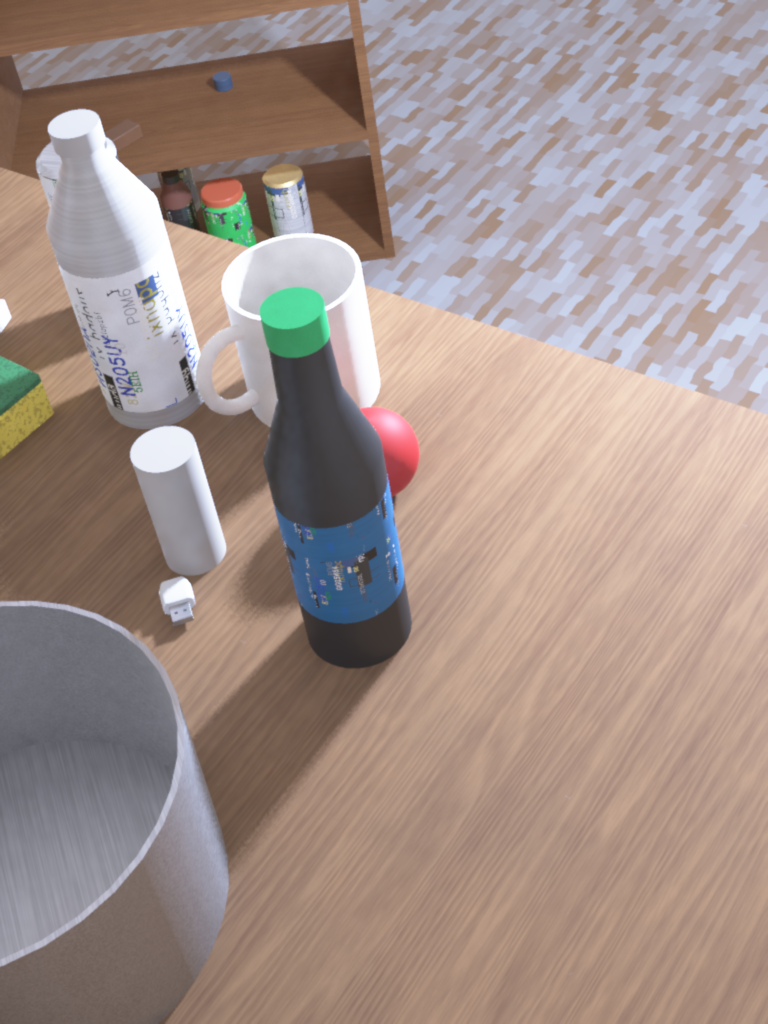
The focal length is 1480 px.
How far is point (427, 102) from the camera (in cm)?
276.3
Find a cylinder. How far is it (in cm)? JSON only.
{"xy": [178, 499], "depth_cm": 83.7}
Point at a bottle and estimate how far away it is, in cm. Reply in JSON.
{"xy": [331, 493], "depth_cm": 72.0}
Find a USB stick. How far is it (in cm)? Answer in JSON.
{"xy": [177, 600], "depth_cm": 85.7}
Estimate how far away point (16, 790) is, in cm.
78.7
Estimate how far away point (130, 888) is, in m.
0.620
